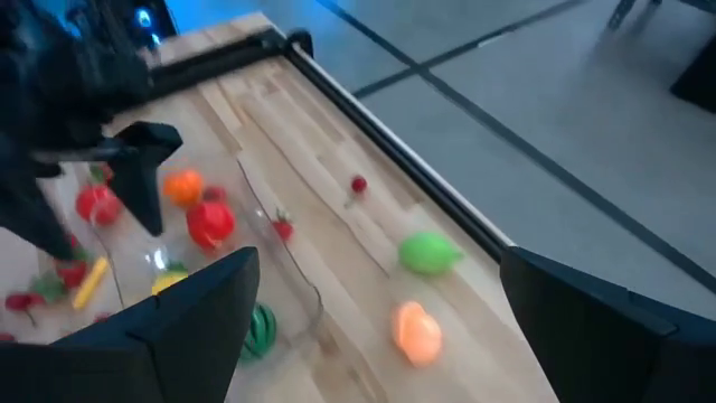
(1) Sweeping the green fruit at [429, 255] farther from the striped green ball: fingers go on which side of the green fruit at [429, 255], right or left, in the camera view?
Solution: left
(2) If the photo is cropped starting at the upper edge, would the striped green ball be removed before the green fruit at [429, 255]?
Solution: no
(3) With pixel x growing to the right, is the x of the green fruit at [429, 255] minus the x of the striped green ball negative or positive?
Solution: positive
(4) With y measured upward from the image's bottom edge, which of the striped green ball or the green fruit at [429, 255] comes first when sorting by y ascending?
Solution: the striped green ball
